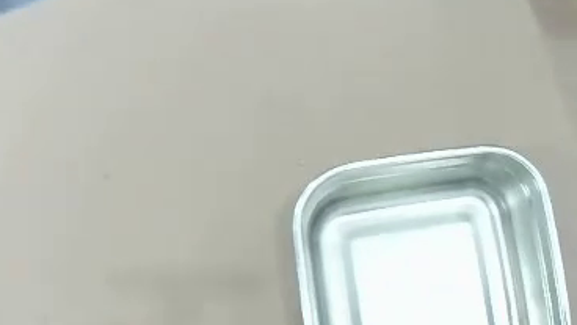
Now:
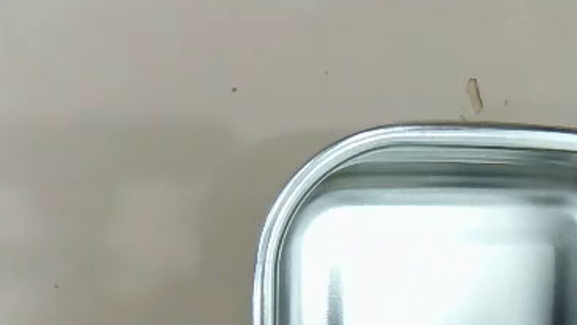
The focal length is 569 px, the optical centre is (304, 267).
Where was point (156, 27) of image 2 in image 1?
[264, 134]
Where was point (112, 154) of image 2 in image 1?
[245, 196]
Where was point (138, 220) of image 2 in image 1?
[259, 228]
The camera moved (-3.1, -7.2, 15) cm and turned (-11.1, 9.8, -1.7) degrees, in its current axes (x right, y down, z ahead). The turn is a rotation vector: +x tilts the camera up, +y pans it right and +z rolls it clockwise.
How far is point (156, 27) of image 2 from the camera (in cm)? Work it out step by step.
Match in image 1: (264, 134)
Lens distortion: too large to triangulate
Estimated depth ≈ 14.7 cm
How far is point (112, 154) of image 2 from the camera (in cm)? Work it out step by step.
Match in image 1: (245, 196)
Lens distortion: too large to triangulate
Estimated depth ≈ 15.1 cm
